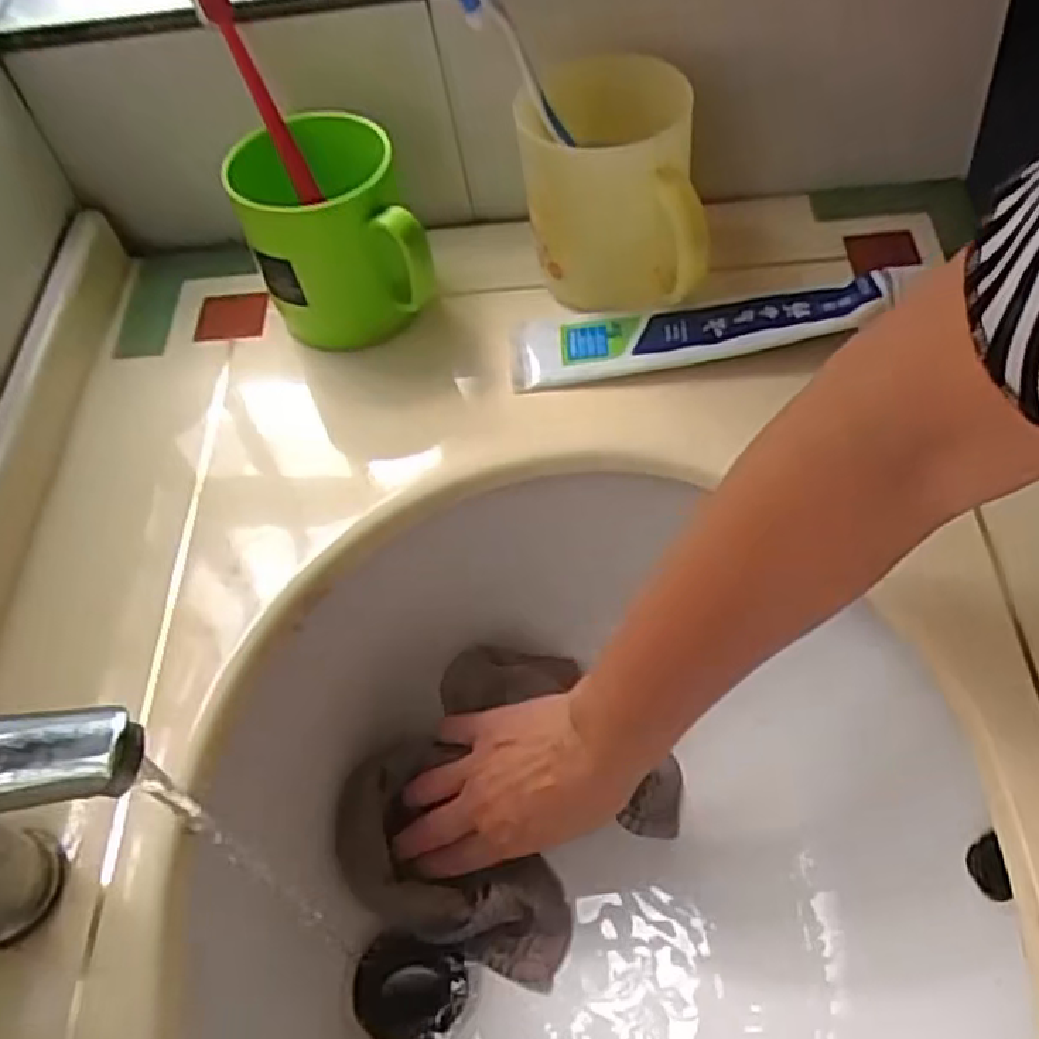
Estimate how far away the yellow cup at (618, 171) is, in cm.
51.2
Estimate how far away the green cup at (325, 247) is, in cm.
51.7
